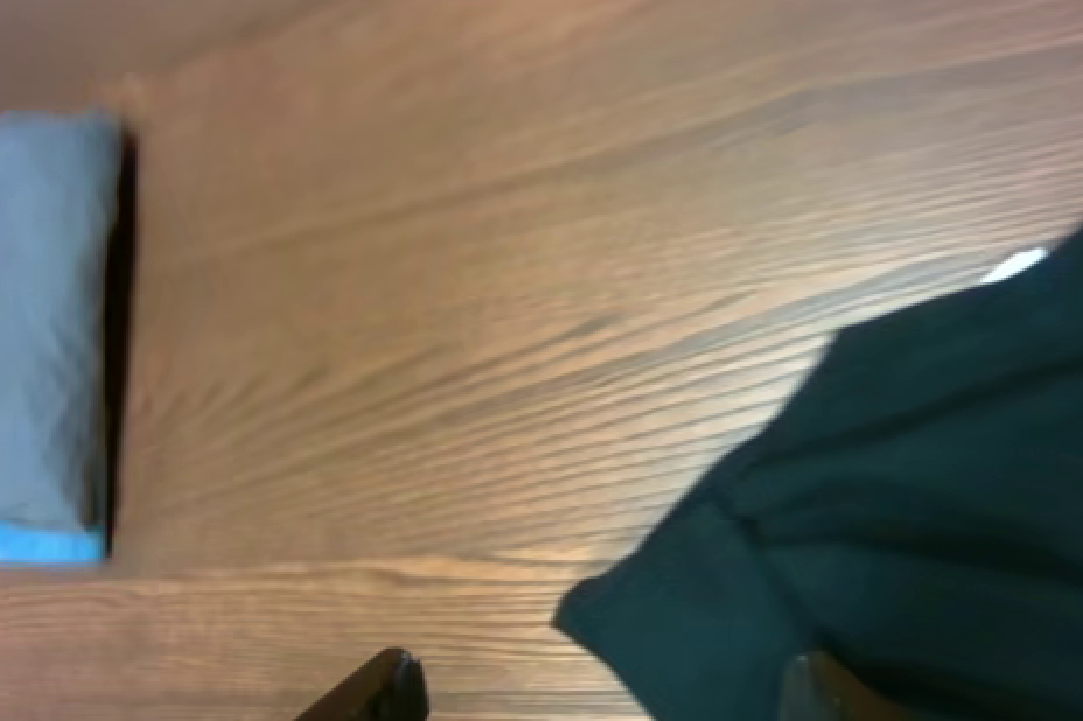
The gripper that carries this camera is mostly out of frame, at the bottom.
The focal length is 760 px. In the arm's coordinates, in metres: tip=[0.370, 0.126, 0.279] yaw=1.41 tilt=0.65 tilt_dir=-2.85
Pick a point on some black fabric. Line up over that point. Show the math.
Black fabric: pixel (1030, 514)
Where the gripper would land: (790, 572)
Error right in the picture ≈ 0.102 m
Error up in the picture ≈ 0.027 m
Picture right, in the arm's axes = (cos(yaw), sin(yaw)) = (cos(1.41), sin(1.41)) = (0.160, 0.987)
Picture up, in the arm's axes = (-sin(yaw), cos(yaw)) = (-0.987, 0.160)
Move = error right · picture right + error up · picture up = 0.102 · (0.160, 0.987) + 0.027 · (-0.987, 0.160) = (-0.010, 0.105) m
Goal = tip + move = (0.370, 0.126) + (-0.010, 0.105) = (0.360, 0.231) m
Distance to move = √((-0.010)² + 0.105²) = 0.105 m
Lined up to begin with (within 0.02 m)? 0.105 ≥ 0.02, so no
